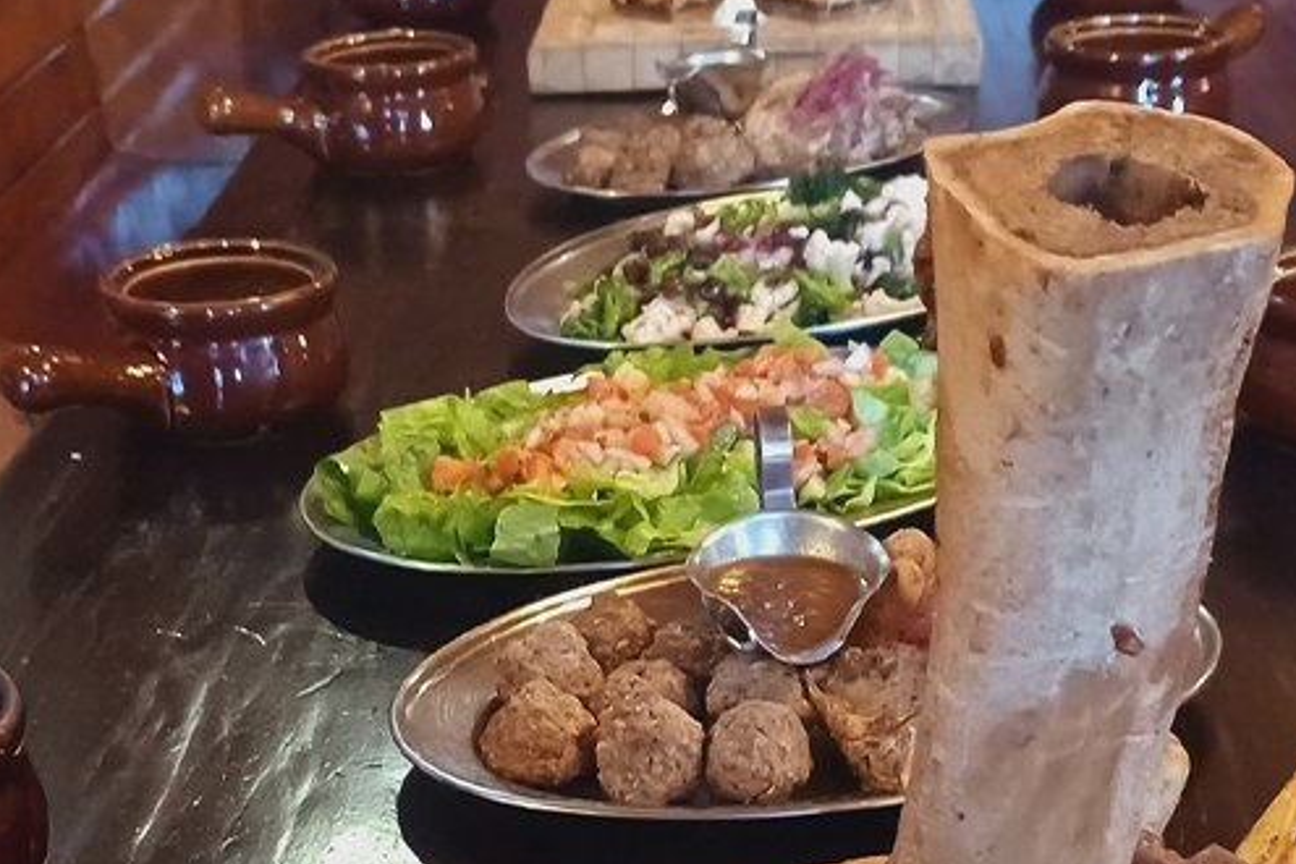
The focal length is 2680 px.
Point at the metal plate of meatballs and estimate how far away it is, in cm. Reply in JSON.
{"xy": [695, 697], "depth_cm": 83.6}
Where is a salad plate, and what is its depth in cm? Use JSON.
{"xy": [627, 456], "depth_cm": 97.8}
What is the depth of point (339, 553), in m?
1.007
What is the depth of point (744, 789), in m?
0.786
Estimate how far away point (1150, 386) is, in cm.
48.6
